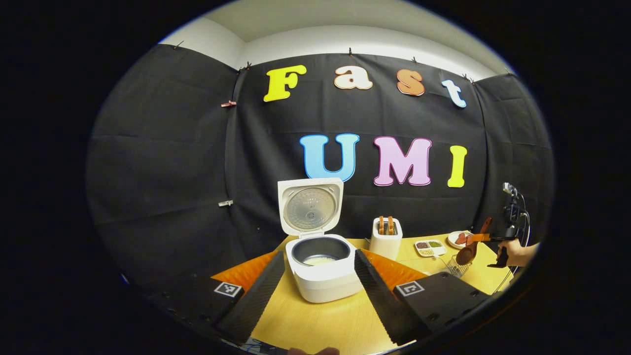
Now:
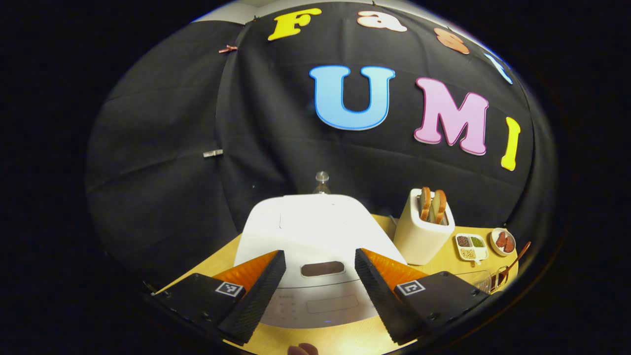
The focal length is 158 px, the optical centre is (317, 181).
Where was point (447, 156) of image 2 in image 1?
[399, 191]
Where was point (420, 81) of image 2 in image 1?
[376, 140]
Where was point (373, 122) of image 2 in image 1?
[345, 178]
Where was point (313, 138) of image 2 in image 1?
hidden
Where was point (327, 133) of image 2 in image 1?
hidden
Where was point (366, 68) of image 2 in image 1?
[339, 135]
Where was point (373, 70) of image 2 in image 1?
[344, 137]
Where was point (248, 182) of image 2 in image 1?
[254, 225]
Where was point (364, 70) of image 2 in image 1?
[337, 137]
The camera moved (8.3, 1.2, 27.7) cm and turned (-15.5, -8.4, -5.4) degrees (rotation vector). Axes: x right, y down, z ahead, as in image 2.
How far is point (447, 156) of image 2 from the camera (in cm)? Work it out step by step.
Match in image 1: (399, 191)
Lens distortion: too large to triangulate
Depth ≈ 41.3 cm
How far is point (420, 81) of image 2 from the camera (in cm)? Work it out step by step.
Match in image 1: (376, 140)
Lens distortion: too large to triangulate
Depth ≈ 36.1 cm
